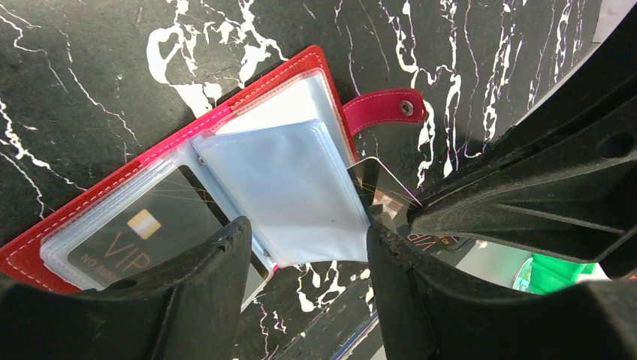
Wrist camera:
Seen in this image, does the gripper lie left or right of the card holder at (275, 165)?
right
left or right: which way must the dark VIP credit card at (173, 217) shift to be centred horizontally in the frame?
right
